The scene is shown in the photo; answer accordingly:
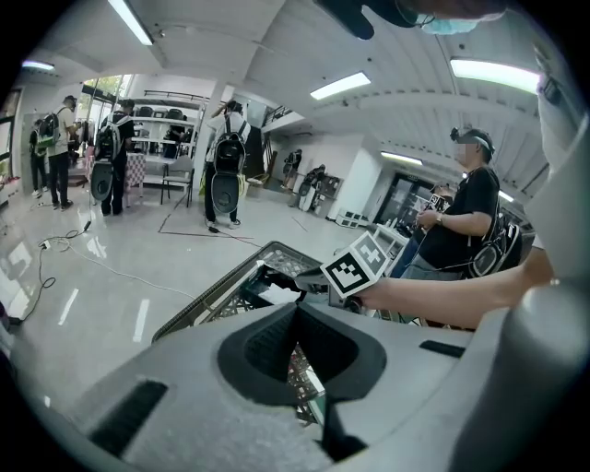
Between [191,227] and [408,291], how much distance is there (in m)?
2.091

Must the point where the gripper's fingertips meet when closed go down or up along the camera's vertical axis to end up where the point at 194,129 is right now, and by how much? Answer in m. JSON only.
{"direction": "up", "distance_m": 2.077}

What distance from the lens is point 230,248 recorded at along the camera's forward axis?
1.524 metres

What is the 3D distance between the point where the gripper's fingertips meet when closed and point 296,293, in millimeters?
349

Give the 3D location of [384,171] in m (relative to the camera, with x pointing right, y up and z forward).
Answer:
(3.149, 2.251, 4.160)

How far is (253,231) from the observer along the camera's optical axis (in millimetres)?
2066

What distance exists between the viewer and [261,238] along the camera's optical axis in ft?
6.490

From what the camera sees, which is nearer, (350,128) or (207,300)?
(207,300)

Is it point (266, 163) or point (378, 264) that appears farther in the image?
point (266, 163)

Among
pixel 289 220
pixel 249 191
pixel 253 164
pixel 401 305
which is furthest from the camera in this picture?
pixel 253 164

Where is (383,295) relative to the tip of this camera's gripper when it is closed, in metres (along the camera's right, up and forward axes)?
(0.138, -0.048, 0.090)

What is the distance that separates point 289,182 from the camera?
197.38 inches

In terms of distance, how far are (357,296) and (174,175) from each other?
10.513 feet

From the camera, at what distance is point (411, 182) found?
13.012 ft

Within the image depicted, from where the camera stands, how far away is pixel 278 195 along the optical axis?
4062 millimetres

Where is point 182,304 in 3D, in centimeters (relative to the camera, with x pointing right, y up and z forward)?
(-80.4, -49.8, 76.8)

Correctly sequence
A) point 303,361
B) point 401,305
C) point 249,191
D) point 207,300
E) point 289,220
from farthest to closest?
1. point 249,191
2. point 289,220
3. point 207,300
4. point 303,361
5. point 401,305

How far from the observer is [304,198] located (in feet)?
12.926

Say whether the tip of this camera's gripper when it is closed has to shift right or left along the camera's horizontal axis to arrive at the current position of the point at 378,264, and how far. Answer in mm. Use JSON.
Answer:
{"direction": "right", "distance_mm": 122}

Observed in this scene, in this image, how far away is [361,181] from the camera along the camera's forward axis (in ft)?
12.635

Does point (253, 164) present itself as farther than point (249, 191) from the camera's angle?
Yes

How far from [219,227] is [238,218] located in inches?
19.47

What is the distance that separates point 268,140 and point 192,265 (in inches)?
269.97

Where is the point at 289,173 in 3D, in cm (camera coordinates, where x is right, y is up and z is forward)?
(-19.6, 223.6, 484.3)

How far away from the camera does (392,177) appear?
4.443 m

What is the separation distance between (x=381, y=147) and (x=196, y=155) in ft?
16.454

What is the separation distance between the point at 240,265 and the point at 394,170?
6011mm
